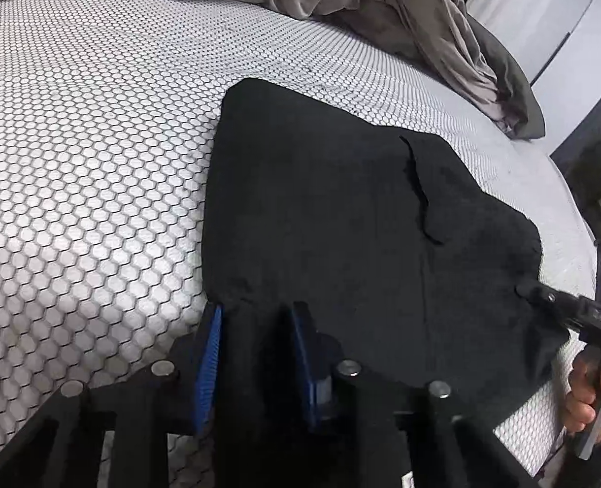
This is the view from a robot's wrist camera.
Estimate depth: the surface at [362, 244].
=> 16.3 cm
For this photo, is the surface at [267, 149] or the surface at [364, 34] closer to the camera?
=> the surface at [267, 149]
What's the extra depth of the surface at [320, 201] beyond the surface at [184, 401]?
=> 9.9 cm
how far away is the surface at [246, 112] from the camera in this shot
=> 16.9 cm
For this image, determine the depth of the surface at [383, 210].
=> 18.1 cm
